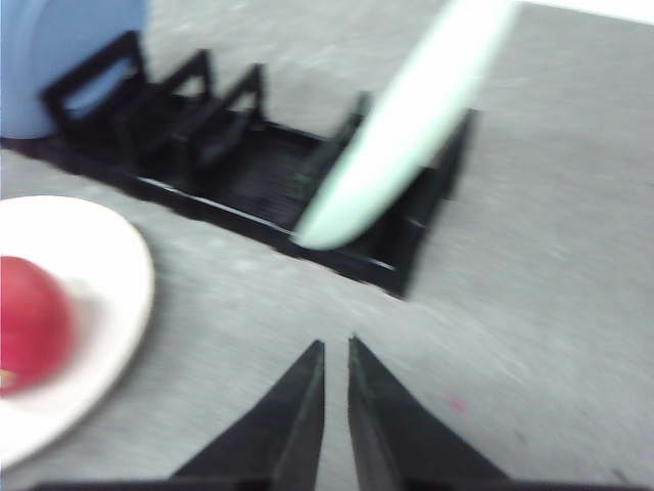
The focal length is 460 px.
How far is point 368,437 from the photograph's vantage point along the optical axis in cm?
8.7

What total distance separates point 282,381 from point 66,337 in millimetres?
219

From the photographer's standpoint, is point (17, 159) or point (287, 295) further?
point (17, 159)

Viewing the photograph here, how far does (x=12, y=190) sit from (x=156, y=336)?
201 mm

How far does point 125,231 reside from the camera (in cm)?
32.5

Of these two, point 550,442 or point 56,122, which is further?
point 56,122

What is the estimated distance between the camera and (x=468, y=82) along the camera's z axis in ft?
0.68

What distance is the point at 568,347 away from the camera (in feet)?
0.97

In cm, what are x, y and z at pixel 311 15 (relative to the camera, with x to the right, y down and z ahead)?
(-3.0, -27.8, 56.6)

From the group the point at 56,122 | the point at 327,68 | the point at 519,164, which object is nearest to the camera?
the point at 56,122

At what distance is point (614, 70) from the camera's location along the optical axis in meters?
0.49

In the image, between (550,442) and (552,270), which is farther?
(552,270)

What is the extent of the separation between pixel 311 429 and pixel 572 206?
0.34m

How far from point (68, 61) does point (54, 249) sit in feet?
0.46

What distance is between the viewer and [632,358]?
0.29 metres

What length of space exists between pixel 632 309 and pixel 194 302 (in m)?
0.29

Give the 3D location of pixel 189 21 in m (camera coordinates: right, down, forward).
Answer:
(-0.176, -0.267, 0.558)

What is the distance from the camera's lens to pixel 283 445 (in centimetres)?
7.5

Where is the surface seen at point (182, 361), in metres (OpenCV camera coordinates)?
(-0.096, 0.073, 0.290)

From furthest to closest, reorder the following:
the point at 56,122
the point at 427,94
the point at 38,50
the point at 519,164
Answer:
the point at 519,164 > the point at 56,122 > the point at 38,50 > the point at 427,94

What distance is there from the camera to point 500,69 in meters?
0.49

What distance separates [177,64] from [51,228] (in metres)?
0.24

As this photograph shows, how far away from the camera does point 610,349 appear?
29.4cm
